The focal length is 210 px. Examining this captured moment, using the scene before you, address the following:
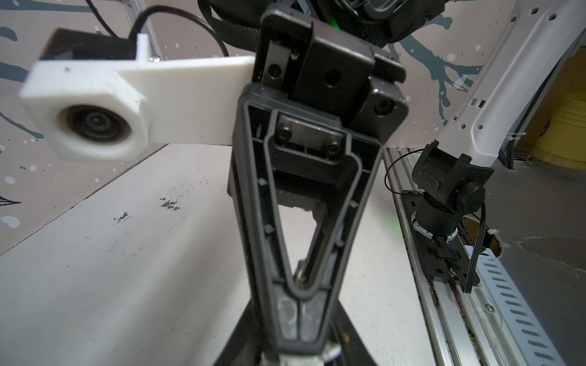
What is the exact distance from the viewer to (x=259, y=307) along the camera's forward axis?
0.217 feet

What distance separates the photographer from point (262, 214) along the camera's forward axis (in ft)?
0.233

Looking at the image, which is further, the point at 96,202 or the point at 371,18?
the point at 96,202

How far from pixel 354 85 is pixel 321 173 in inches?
1.44

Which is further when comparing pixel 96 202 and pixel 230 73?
pixel 96 202

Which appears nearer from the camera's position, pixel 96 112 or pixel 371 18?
pixel 96 112

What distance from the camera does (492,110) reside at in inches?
9.91

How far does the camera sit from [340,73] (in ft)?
0.273

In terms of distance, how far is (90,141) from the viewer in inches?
3.49

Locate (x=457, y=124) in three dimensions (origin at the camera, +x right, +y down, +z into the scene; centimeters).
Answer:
(22.8, -6.9, 28.2)

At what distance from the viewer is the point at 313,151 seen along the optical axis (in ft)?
0.299

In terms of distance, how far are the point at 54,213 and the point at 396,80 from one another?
70.5cm

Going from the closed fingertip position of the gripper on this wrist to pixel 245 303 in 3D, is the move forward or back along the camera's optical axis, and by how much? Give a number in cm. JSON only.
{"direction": "forward", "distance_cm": 19.8}

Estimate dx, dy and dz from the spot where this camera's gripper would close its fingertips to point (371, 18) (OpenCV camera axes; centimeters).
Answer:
(5.3, -14.7, 3.9)

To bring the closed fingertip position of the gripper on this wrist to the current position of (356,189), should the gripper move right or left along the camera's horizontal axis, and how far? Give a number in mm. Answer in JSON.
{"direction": "right", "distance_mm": 28}

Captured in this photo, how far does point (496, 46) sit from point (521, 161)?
47.2 cm

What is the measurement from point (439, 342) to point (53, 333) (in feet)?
1.609

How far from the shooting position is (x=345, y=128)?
9.0cm

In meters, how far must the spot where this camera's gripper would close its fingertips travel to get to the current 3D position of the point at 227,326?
0.233

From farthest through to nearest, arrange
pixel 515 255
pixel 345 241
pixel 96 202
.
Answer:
pixel 96 202 > pixel 515 255 > pixel 345 241

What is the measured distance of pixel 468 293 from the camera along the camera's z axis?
10.91 inches

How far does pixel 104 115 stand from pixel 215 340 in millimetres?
276

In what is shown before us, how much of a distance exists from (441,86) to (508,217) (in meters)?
0.315

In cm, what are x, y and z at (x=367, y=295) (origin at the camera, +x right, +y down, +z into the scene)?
(10.9, 15.7, 29.5)

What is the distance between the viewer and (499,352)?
0.237m

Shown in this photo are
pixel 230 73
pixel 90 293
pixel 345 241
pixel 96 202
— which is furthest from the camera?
pixel 96 202

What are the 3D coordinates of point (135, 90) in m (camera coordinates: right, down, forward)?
(-0.065, -0.034, 0.086)
